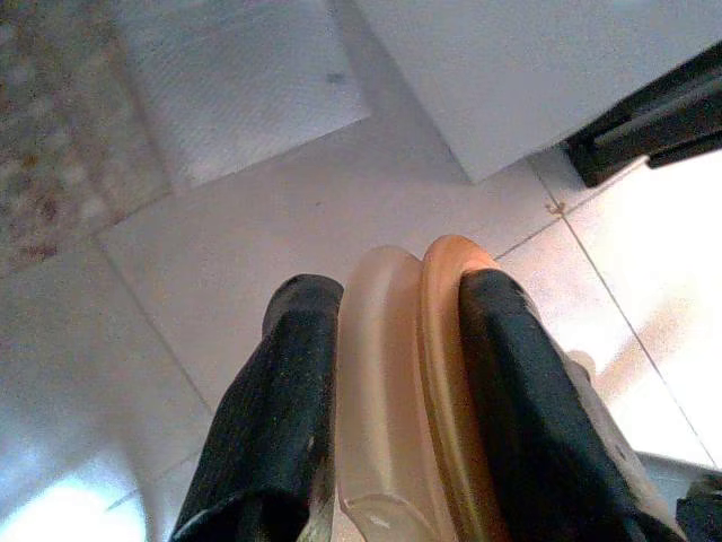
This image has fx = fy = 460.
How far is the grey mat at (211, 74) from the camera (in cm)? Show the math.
Physical size: about 29.3 cm
Edge pixels: (143, 100), (336, 29)
Apparent size = sqrt((336 - 143)^2 + (100 - 29)^2) = 206 px
Depth = focal length * physical size / apparent size = 460 * 29.3 / 206 = 65.4 cm
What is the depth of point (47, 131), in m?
0.629
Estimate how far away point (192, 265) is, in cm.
64.1
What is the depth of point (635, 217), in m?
0.704
